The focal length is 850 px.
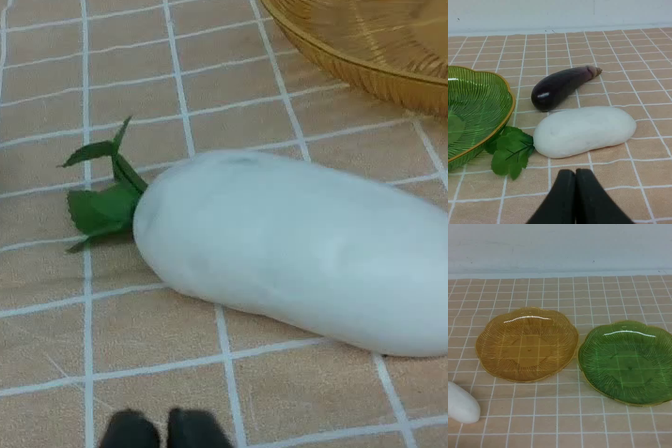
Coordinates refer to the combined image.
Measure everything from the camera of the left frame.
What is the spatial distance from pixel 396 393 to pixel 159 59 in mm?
242

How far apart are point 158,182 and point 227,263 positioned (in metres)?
0.045

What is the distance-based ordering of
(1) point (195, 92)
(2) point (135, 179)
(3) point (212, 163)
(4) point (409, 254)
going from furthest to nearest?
1. (1) point (195, 92)
2. (2) point (135, 179)
3. (3) point (212, 163)
4. (4) point (409, 254)

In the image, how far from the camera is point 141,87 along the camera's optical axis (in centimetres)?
42.5

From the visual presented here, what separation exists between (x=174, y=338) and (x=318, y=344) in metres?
0.049

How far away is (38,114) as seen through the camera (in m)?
0.418

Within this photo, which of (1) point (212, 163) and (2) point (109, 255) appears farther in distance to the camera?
(2) point (109, 255)

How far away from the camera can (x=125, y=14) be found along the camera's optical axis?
1.604 feet

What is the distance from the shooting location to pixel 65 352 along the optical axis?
0.960ft

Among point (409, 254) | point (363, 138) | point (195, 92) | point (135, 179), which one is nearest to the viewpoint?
point (409, 254)

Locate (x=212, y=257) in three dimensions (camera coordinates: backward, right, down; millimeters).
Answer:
(-268, -4, 10)

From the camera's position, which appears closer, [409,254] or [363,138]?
[409,254]

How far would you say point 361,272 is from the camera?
250mm

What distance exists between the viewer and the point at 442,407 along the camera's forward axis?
0.849ft

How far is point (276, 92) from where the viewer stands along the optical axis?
1.331 ft

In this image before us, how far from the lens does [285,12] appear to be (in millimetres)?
417

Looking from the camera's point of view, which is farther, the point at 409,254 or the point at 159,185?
the point at 159,185

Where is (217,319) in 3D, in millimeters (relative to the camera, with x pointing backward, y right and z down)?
(-296, -2, 34)

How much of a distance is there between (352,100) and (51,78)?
0.519ft

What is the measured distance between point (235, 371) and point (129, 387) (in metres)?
0.036

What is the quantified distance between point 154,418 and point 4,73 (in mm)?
256

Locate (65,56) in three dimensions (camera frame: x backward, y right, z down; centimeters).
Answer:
(-46.1, -8.6, -9.2)

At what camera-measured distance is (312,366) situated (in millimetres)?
276
